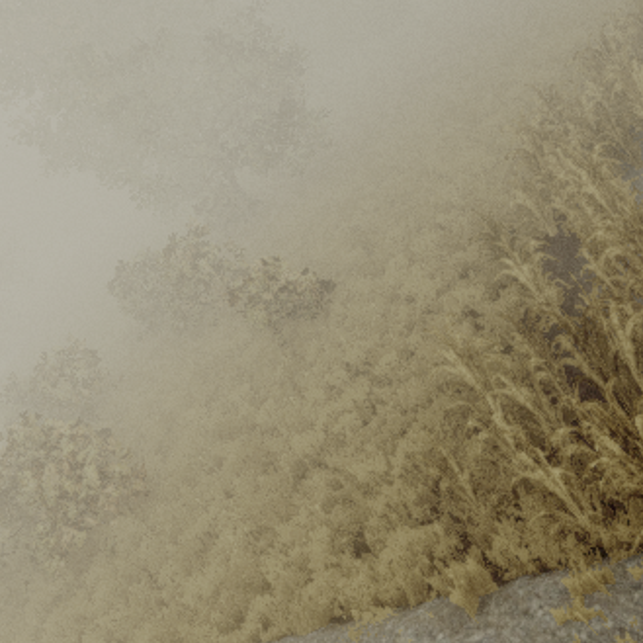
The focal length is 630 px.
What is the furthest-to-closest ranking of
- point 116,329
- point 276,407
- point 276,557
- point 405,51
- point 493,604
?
point 405,51 > point 116,329 > point 276,407 > point 276,557 > point 493,604

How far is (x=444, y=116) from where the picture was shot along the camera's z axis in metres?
20.9

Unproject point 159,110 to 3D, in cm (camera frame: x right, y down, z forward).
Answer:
(-697, -902, 2506)

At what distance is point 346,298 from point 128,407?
7556mm

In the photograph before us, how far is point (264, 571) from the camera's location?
9094mm

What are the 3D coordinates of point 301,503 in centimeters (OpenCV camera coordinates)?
(-37, 263, 1014)

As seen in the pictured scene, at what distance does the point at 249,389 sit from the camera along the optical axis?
48.5 ft

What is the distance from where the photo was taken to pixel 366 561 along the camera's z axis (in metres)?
8.50

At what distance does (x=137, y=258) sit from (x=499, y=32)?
19.2 m

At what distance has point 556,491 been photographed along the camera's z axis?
7.01 metres

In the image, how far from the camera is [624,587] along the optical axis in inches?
247

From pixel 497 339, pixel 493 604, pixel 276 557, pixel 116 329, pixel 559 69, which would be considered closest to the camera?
pixel 493 604

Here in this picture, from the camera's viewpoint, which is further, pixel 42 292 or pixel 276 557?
pixel 42 292

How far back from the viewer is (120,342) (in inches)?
959

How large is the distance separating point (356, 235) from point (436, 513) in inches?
376

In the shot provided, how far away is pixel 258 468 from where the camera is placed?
11621 millimetres

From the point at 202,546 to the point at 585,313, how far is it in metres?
6.91

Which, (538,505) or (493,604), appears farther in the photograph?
(538,505)

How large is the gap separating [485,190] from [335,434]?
704 centimetres

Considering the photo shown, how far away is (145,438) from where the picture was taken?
1546cm

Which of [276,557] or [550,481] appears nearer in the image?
[550,481]
